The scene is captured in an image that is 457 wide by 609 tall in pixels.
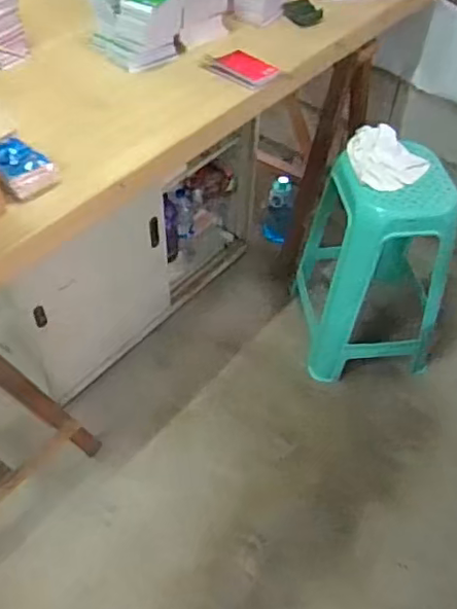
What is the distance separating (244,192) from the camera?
192.7 cm

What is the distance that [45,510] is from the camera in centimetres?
145.1

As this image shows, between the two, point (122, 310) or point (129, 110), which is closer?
point (129, 110)

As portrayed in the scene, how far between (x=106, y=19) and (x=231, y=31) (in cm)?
28.8

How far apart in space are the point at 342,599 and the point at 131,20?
1415 millimetres

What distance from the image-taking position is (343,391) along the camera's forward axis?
1.71 m

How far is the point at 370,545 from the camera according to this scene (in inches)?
59.36

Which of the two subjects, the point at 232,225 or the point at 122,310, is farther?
the point at 232,225

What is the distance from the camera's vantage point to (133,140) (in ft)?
3.75

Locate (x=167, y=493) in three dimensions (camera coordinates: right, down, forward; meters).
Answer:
(-0.159, 0.492, 1.544)

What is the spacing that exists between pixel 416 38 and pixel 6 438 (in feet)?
5.49

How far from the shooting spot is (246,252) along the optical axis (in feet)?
6.67

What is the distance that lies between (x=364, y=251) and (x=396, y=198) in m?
0.15

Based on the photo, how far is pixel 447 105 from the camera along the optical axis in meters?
1.86

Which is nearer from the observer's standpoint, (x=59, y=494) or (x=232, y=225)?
(x=59, y=494)

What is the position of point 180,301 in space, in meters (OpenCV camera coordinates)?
(-0.152, -0.008, 1.902)

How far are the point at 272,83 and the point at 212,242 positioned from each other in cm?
77.6

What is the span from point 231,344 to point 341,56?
91.3cm

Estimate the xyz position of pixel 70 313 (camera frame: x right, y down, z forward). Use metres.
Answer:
(-0.397, 0.022, 1.505)

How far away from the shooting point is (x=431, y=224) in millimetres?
1482

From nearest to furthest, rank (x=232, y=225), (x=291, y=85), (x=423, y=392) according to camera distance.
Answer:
(x=291, y=85), (x=423, y=392), (x=232, y=225)

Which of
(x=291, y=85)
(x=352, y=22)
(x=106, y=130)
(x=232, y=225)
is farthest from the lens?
(x=232, y=225)

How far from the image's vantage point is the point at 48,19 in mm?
1389
